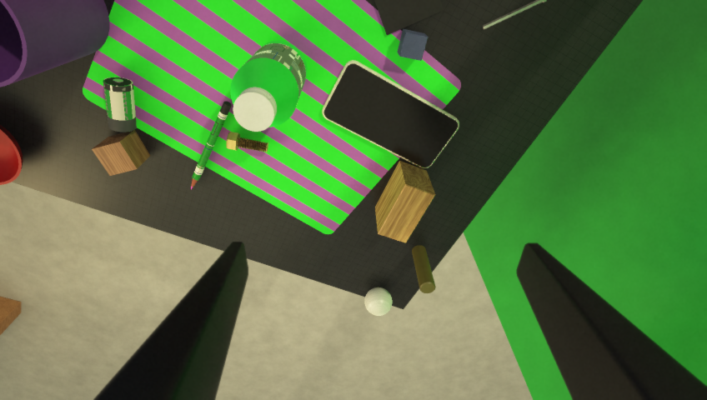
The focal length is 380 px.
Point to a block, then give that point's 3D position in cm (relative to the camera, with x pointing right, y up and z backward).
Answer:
(412,44), at (5.6, 14.7, -36.1)

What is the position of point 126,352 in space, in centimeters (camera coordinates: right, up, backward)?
(-114.6, -76.8, -192.1)

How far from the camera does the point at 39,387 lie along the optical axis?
2078 millimetres

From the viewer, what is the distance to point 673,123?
0.526 meters

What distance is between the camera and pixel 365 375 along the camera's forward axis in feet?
6.720

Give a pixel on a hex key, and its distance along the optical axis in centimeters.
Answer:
(513, 13), 36.5 centimeters

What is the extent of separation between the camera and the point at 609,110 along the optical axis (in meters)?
0.639

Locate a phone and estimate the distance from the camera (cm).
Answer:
[388, 115], 41.2 cm

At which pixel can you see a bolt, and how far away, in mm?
[244,142], 422 mm

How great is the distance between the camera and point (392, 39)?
37.9 cm

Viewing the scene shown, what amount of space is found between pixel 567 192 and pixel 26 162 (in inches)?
30.92

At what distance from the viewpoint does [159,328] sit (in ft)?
0.225

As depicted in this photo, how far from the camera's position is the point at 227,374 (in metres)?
2.031

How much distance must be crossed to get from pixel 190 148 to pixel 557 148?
2.109ft

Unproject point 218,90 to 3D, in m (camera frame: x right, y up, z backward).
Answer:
(-0.144, 0.116, -0.404)

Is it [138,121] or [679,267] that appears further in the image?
[679,267]

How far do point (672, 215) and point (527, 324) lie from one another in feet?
0.882

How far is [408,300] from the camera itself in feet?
1.899

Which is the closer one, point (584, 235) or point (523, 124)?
point (523, 124)

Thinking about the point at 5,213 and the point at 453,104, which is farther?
the point at 5,213

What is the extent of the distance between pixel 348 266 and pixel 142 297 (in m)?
1.548

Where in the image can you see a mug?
(47, 34)

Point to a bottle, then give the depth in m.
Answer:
(268, 86), 0.292 m
